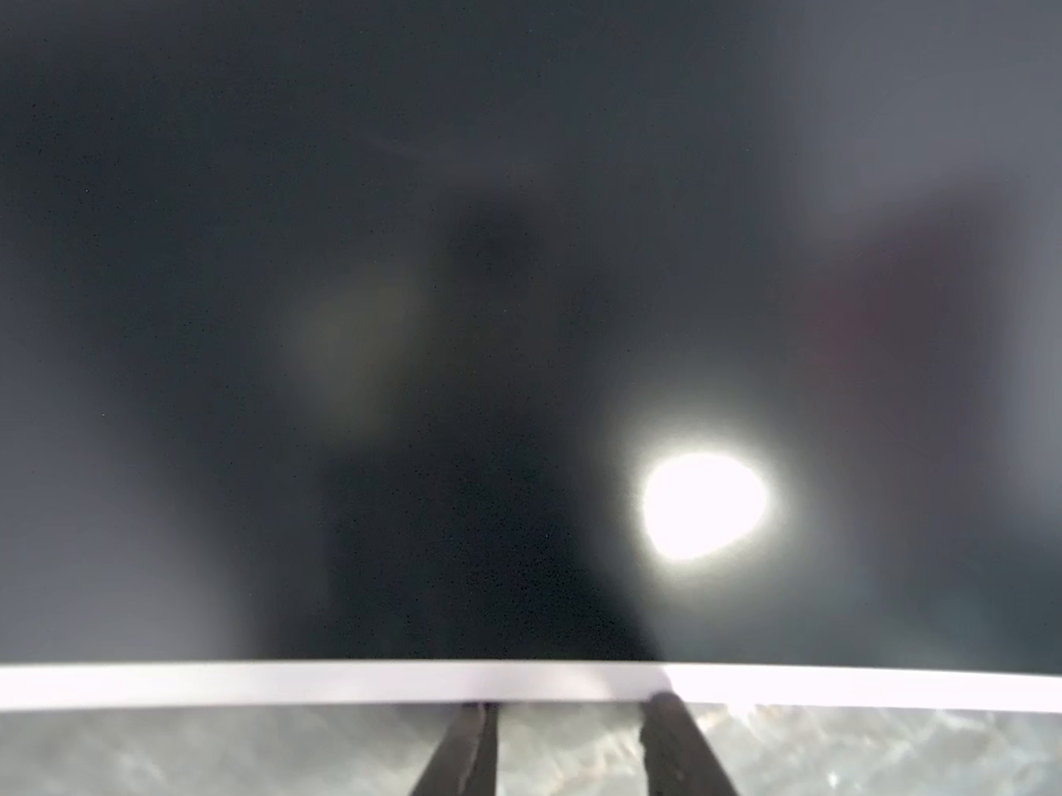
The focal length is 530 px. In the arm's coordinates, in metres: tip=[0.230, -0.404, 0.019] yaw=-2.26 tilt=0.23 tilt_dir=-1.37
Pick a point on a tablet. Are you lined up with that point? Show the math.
Tablet: at (393, 329)
Going straight down, the gripper lands at: (553, 713)
Error right in the picture ~ -0.023 m
Error up in the picture ~ 0.067 m
Picture right, in the arm's axes = (cos(yaw), sin(yaw)) = (cos(-2.26), sin(-2.26)) = (-0.636, -0.772)
Picture up, in the arm's axes = (-sin(yaw), cos(yaw)) = (0.772, -0.636)
Move = error right * picture right + error up * picture up = -0.023 * (-0.636, -0.772) + 0.067 * (0.772, -0.636) = (0.066, -0.025) m
Goal = tip + move = (0.230, -0.404) + (0.066, -0.025) = (0.296, -0.429) m
Length of the move = sqrt(0.066**2 + (-0.025)**2) = 0.071 m
Lined up (within 0.02 m)? 0.071 >= 0.02, so no
